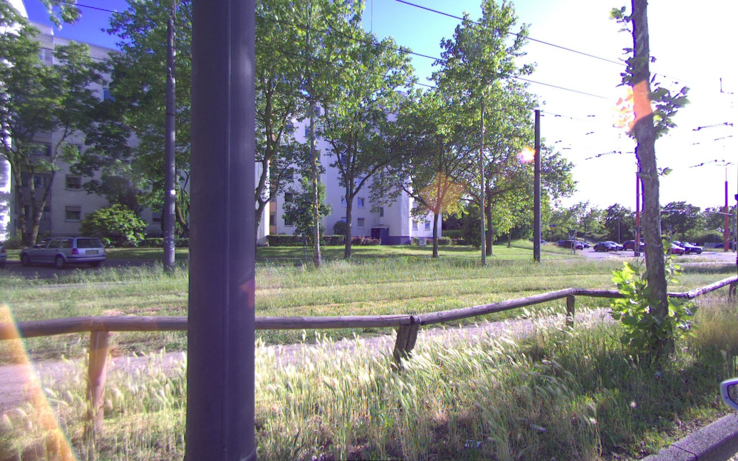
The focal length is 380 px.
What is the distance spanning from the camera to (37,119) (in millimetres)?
23808

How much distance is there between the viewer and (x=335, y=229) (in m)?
48.2

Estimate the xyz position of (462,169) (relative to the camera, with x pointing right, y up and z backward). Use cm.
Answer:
(908, 616, -3786)

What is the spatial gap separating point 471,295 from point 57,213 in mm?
40018

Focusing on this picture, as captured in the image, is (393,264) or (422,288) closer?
(422,288)

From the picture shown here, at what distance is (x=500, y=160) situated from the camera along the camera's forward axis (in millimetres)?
33073

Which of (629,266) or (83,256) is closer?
(629,266)

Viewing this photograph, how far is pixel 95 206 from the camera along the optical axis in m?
35.8

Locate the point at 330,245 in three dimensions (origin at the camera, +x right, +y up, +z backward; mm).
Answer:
(-4105, -1135, -37703)

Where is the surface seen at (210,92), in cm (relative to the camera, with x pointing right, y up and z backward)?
(-76, 64, -179)

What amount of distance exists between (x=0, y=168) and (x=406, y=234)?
41.1 meters

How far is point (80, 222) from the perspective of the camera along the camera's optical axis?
106 feet

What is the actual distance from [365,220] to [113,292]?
148 ft

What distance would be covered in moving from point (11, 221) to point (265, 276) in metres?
33.0

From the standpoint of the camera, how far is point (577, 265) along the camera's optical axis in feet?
58.5

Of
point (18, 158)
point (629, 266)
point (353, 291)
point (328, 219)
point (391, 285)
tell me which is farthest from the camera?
point (328, 219)

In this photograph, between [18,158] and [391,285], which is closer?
[391,285]

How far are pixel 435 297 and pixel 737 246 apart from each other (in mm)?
26005

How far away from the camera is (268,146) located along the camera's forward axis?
21.3m

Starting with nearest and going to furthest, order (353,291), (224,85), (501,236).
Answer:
(224,85)
(353,291)
(501,236)

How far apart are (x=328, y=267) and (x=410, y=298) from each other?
4907 millimetres

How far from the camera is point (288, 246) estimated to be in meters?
34.2

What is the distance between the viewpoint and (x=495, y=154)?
30.8 m
